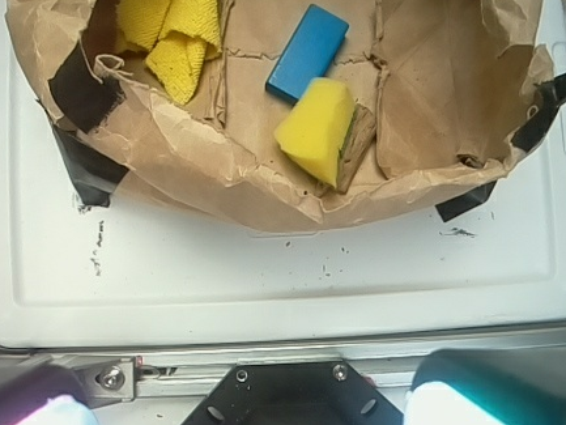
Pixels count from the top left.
Q: distance camera the blue block seen at [306, 51]
Use millimetres.
A: approximately 281 millimeters
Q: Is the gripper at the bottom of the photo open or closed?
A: The gripper is open, with its two fingertips far apart.
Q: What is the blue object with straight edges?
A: It is a rectangular block.
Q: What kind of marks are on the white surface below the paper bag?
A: Small black smudges and specks
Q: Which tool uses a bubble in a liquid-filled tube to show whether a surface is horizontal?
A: A spirit level
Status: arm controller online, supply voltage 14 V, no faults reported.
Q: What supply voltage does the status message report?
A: The status message reports a supply voltage of 14 V.
Q: What is the distance between the blue block seen at [306, 51] and point [177, 292], measured point to point in millimetres?
A: approximately 175 millimeters
